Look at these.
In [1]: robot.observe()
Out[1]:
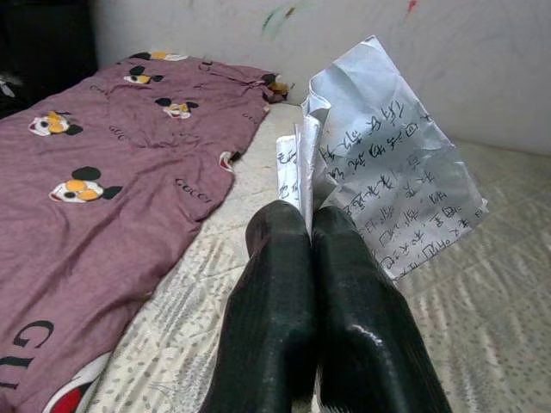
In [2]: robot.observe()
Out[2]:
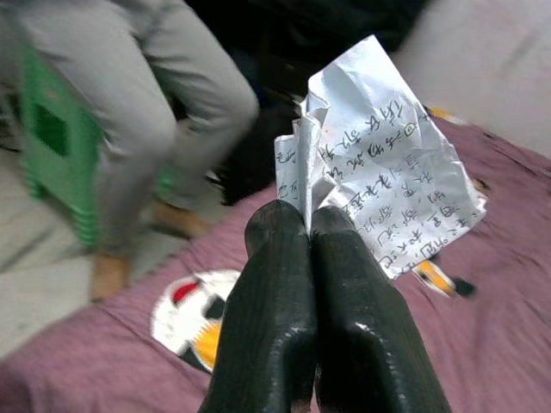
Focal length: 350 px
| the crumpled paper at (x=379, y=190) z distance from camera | 0.12 m |
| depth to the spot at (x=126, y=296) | 0.47 m |
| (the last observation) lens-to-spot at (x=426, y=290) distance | 0.63 m |
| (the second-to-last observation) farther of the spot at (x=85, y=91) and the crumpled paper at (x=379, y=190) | the spot at (x=85, y=91) |
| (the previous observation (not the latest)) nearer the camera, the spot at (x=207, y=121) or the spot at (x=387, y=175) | the spot at (x=387, y=175) |
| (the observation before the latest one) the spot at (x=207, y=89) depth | 1.19 m |
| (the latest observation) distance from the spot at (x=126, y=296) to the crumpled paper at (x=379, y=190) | 0.43 m |
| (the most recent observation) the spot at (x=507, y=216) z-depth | 0.91 m |
